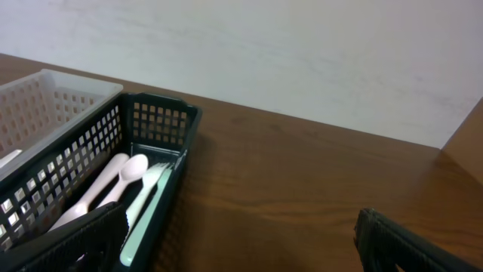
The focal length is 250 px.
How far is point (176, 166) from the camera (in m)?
0.236
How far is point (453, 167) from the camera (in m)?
0.566
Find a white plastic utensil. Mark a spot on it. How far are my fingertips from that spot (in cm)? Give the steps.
Where the fingertips would meet: pixel (238, 225), depth ≈ 9.5 cm
White plastic utensil: pixel (134, 168), depth ≈ 32.0 cm
Forward = object depth - fingertip depth = 32.0 - 9.5 = 22.5 cm
Right of the fingertips ≈ -13.7 cm
Down from the fingertips ≈ 0.9 cm
Total distance = √(forward² + right² + down²) = √(22.5² + (-13.7)² + 0.9²) = 26.4 cm
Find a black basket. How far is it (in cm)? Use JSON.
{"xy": [145, 123], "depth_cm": 37.3}
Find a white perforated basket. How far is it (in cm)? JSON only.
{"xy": [47, 99], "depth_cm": 35.8}
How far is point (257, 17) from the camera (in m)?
0.513
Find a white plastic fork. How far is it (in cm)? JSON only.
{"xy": [153, 174], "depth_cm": 31.7}
